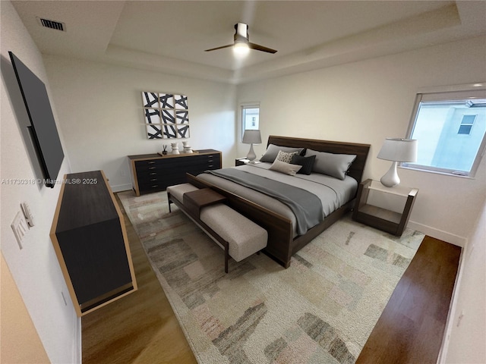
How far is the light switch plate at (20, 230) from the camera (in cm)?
83.9
